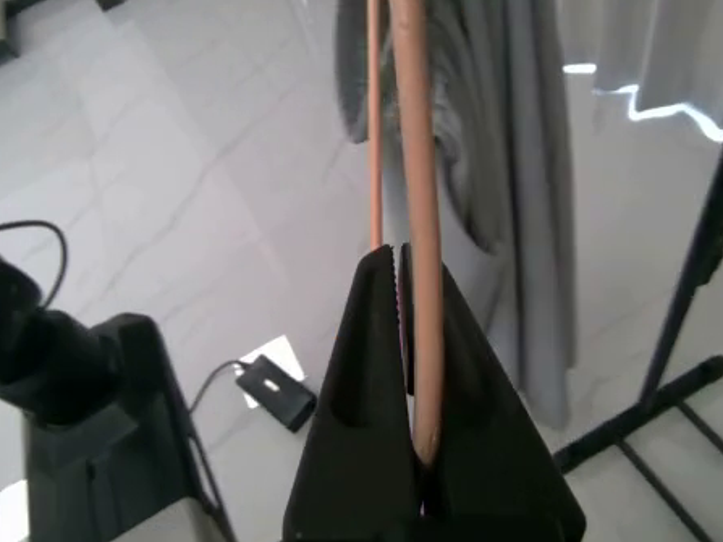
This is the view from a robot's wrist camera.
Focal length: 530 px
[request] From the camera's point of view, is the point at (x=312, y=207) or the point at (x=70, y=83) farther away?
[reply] point at (x=70, y=83)
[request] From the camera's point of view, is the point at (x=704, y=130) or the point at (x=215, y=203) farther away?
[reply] point at (x=215, y=203)
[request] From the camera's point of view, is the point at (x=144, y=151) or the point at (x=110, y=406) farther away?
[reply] point at (x=144, y=151)
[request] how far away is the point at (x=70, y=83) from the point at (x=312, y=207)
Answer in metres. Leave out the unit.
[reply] 1.86
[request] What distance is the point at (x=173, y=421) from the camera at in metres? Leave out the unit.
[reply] 0.46
